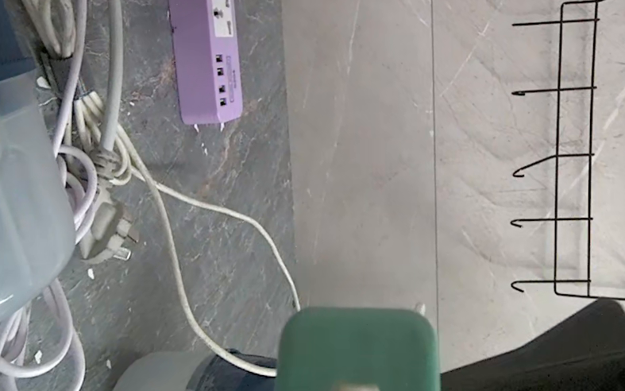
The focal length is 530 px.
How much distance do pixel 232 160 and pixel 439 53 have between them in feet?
1.016

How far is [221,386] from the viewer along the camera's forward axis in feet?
1.059

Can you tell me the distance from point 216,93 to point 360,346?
1.118 feet

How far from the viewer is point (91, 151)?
11.72 inches

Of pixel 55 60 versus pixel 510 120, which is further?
pixel 510 120

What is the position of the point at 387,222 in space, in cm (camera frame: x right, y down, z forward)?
(10.5, 3.3, 72.2)

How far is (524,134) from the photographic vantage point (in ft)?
2.122

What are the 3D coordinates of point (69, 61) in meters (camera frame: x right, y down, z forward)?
(-0.123, -0.065, 0.282)

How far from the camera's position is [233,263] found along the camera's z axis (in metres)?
0.513

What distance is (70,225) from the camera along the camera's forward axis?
18.6 centimetres

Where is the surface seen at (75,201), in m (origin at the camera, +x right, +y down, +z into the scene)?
(-0.117, 0.002, 0.279)

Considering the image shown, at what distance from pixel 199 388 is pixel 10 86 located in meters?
0.214

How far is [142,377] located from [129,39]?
0.654ft

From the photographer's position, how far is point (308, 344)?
0.088 meters

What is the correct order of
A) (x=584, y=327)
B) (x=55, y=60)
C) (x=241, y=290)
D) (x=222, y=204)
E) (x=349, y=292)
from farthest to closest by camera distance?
(x=349, y=292) > (x=241, y=290) > (x=222, y=204) > (x=55, y=60) > (x=584, y=327)

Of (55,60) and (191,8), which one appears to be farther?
(191,8)

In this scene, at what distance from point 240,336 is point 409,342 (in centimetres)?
46.4

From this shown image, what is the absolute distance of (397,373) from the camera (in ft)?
0.279

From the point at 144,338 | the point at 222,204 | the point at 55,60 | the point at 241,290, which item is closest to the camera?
the point at 55,60

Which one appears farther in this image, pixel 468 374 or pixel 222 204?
pixel 222 204

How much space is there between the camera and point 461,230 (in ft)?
2.288

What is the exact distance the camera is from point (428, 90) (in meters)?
0.667

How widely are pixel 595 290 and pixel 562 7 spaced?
1.106 ft
